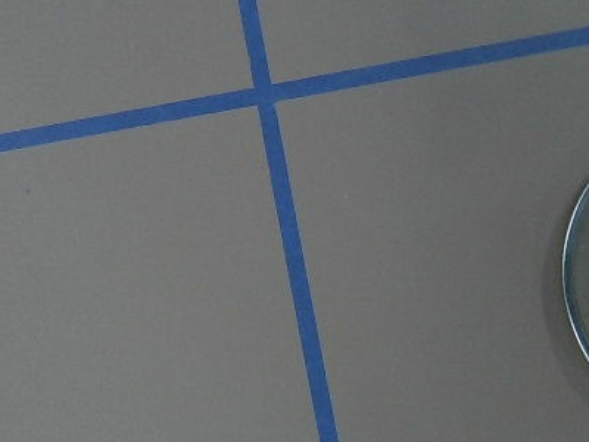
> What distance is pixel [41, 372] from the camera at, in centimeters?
36.7 cm
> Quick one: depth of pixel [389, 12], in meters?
0.391 m
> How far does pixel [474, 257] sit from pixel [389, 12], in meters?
0.144 m
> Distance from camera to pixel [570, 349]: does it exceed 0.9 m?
no
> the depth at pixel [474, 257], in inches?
15.1 in
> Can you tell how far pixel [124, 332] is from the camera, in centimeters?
37.1 cm
